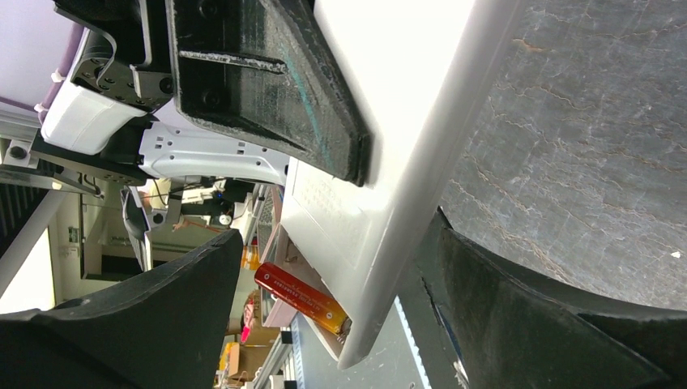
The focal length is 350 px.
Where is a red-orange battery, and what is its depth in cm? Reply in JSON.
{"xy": [304, 298], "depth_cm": 13.1}
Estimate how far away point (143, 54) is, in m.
0.217
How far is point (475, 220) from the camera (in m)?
0.349
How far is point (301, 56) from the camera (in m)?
0.091
